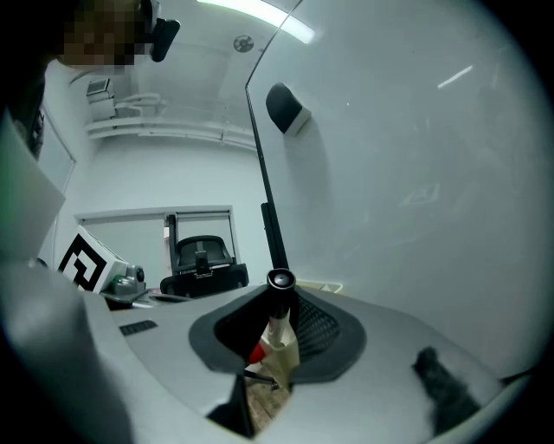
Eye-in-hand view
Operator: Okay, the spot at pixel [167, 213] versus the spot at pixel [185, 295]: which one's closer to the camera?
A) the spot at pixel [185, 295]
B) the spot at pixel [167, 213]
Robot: A)
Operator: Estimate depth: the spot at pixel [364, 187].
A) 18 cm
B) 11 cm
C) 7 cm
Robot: B)
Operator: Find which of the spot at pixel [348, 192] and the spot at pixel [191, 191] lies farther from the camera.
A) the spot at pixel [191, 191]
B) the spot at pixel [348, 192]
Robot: A)
